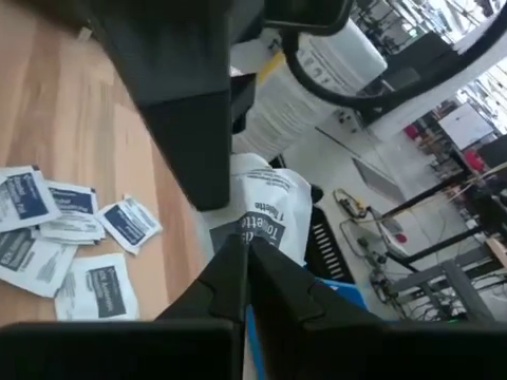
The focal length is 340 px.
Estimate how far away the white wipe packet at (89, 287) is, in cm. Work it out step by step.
Actual size ≈ 5.1 cm
Edge pixels: (61, 289), (131, 286)
Size in pixels = √((131 − 61)² + (289 − 286)²) = 70 px
Depth = focal length × actual size ÷ size in pixels = 340 × 5.1 ÷ 70 = 24.8 cm
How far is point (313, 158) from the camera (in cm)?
342.3
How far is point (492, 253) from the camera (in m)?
2.46
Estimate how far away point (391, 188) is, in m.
4.77
